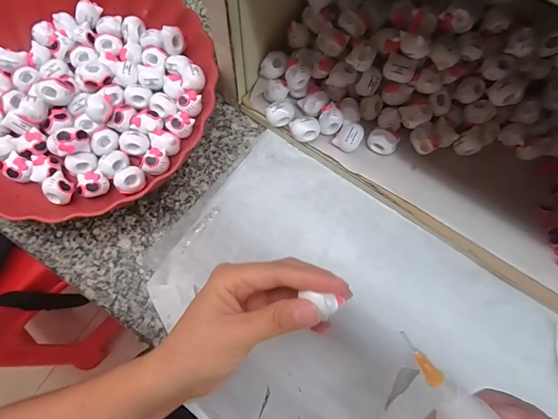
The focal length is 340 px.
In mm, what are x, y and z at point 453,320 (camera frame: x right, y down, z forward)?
(144, 91, 283)

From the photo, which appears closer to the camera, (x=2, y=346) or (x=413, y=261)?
(x=413, y=261)

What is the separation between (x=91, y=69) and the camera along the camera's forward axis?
306 millimetres

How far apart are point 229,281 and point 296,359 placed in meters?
0.111

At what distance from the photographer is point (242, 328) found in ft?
0.647

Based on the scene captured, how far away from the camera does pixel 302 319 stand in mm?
197

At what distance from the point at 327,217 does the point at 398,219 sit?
0.064 meters

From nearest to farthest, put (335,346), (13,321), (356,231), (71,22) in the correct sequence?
(335,346) → (356,231) → (71,22) → (13,321)

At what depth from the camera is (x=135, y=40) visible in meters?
0.342

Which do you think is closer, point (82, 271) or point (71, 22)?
point (82, 271)

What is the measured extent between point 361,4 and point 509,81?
138 millimetres

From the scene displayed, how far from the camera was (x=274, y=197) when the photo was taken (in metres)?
0.314

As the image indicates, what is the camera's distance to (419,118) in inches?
11.57

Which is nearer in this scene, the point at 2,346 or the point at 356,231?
the point at 356,231

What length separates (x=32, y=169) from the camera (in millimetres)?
297

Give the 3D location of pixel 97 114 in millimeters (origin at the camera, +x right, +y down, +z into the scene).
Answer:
(-157, -83, 299)

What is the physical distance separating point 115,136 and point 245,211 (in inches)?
5.36

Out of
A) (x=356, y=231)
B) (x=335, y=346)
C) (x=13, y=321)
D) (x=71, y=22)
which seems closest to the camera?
(x=335, y=346)

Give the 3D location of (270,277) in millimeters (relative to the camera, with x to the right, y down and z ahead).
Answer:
(-5, 40, 202)

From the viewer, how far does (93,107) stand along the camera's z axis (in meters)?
0.296

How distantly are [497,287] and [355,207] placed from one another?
13.6cm

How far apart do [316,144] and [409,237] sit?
0.117 metres

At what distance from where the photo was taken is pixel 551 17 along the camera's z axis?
292 mm
